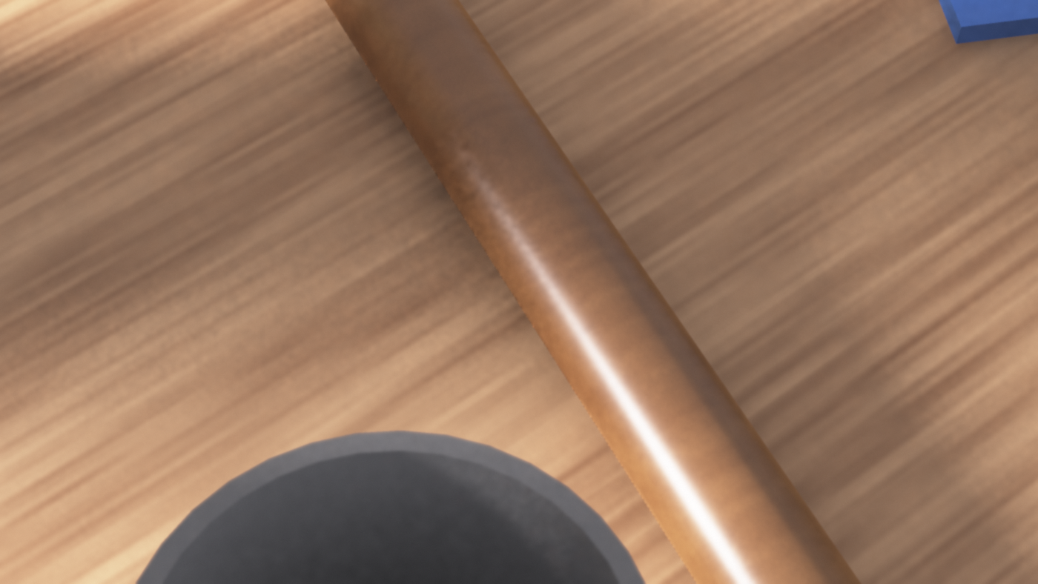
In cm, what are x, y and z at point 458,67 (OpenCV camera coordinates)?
(-1.3, -4.7, 40.0)

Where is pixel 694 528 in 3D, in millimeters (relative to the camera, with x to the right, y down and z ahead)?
(32, 43, 346)

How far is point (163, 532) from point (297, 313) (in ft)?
0.182

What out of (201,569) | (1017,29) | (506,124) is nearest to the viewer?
(201,569)

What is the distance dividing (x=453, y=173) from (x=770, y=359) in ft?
0.247

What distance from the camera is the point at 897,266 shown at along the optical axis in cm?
40.4

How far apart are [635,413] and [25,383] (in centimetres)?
12.4

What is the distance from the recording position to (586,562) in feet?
0.805

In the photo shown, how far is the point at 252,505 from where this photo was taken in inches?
9.70

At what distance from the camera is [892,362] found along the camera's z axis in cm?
39.1

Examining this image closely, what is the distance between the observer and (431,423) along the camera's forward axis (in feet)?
1.251

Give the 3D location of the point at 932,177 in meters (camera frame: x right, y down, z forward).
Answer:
(0.090, -0.025, 0.418)

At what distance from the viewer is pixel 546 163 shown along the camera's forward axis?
1.270ft

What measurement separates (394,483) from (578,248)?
0.129 metres

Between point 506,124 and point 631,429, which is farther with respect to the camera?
point 506,124

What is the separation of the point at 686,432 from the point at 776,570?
31 millimetres

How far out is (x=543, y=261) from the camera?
0.375 m

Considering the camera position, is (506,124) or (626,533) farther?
(506,124)

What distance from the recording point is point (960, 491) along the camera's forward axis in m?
0.374

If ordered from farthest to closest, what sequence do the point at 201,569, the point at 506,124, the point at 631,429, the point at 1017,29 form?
the point at 1017,29 > the point at 506,124 > the point at 631,429 > the point at 201,569

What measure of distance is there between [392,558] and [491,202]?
13.0 cm

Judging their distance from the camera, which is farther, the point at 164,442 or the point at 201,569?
the point at 164,442

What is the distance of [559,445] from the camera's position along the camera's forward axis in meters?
0.379
